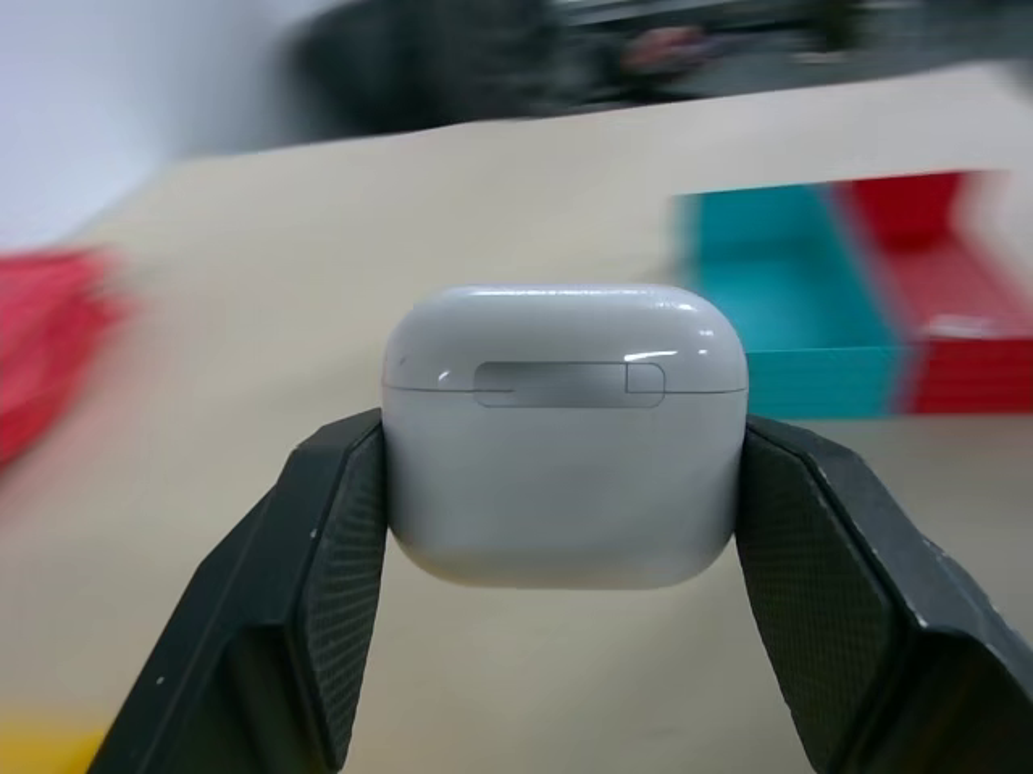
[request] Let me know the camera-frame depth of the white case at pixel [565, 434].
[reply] 87 millimetres
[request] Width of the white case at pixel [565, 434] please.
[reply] 50 millimetres
